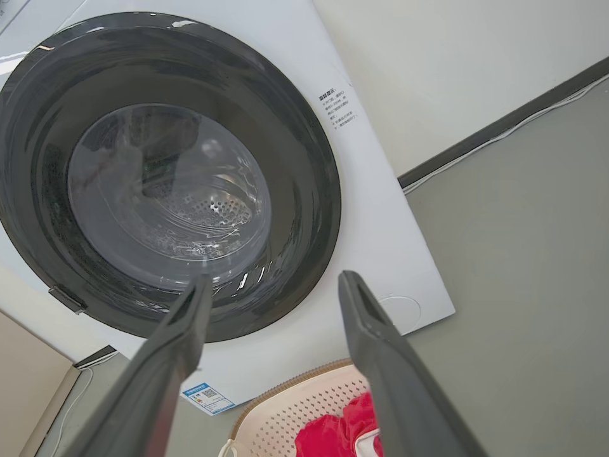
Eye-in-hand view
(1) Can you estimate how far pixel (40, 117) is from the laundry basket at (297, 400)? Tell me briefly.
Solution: Straight line: 0.573 m.
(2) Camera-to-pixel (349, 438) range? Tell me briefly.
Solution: Close to 0.475 m.
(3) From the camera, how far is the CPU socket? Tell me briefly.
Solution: The camera can't see the CPU socket from here.
